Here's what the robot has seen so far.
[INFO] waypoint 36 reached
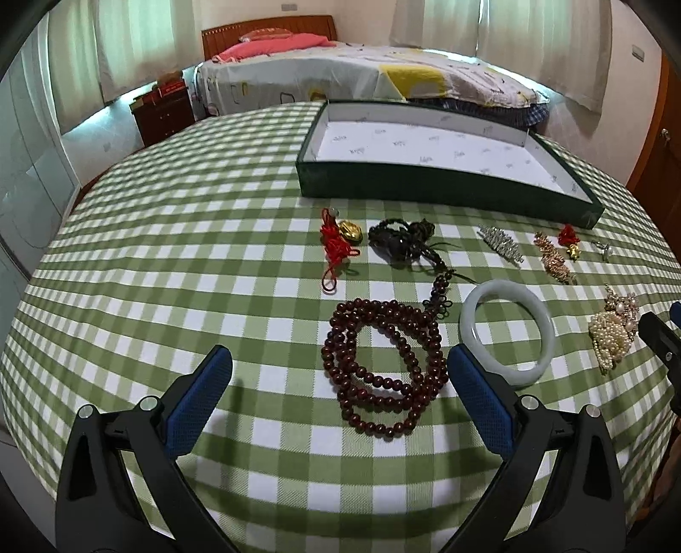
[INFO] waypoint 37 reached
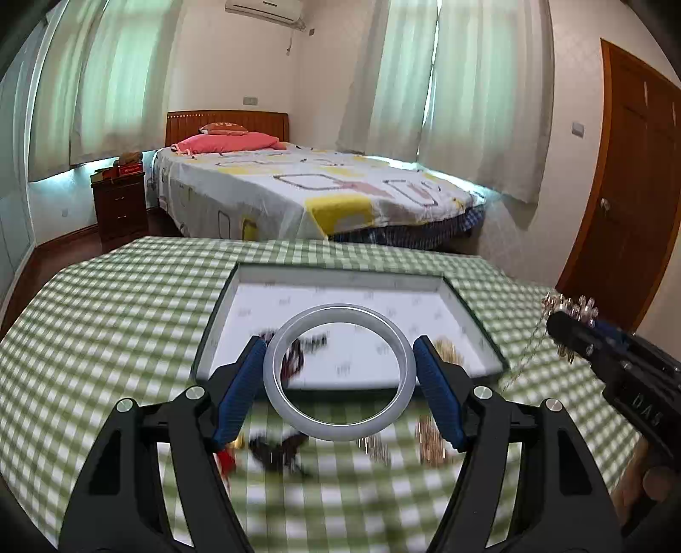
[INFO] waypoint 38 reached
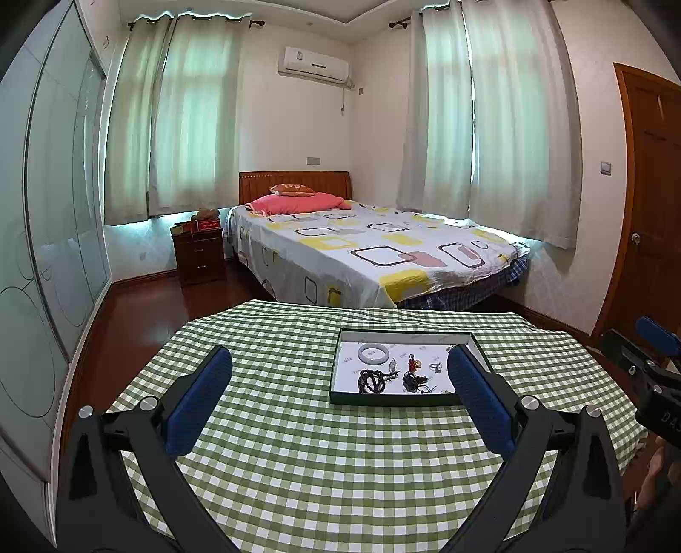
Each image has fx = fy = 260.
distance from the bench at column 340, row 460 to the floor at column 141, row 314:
192.3 centimetres
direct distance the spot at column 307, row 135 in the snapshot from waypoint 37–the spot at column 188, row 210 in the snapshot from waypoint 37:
183.6 centimetres
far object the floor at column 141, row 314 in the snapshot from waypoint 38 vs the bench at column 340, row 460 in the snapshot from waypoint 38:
The floor
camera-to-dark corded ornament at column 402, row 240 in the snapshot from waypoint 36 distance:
16.3 centimetres
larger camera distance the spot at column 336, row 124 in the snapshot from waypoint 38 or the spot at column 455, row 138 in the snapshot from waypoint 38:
The spot at column 336, row 124 in the snapshot from waypoint 38
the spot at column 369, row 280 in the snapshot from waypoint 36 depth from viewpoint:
16.0 centimetres
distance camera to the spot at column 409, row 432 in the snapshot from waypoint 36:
10.4 centimetres
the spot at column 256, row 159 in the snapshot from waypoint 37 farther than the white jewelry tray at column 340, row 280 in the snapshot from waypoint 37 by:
87.7 centimetres
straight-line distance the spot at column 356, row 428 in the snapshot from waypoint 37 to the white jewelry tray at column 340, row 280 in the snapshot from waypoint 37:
31.2 centimetres
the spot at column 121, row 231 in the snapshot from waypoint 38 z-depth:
179.7 centimetres
